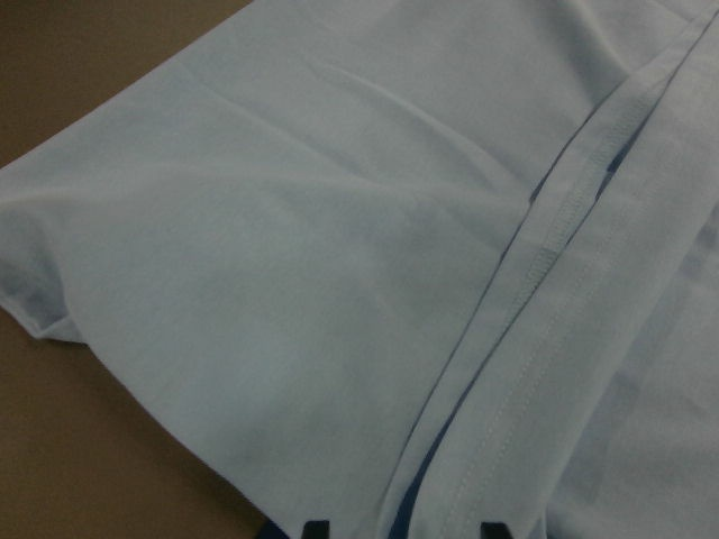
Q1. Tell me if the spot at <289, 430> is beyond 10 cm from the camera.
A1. yes

